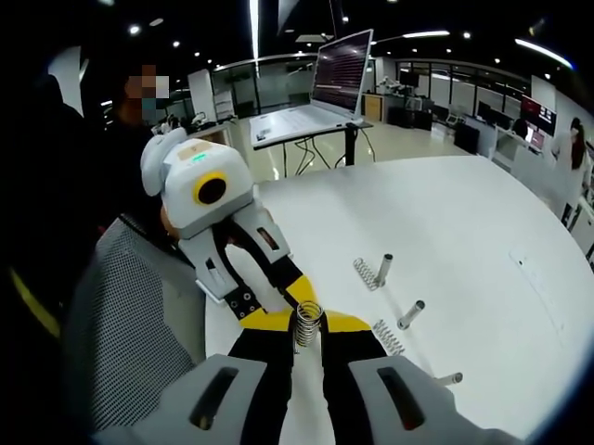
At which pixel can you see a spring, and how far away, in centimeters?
(306, 320), 11.3cm
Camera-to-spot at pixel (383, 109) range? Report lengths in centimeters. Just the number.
380.4
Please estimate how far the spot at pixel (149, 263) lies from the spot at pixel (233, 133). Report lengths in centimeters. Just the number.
197.2
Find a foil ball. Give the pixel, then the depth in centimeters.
Not in frame.
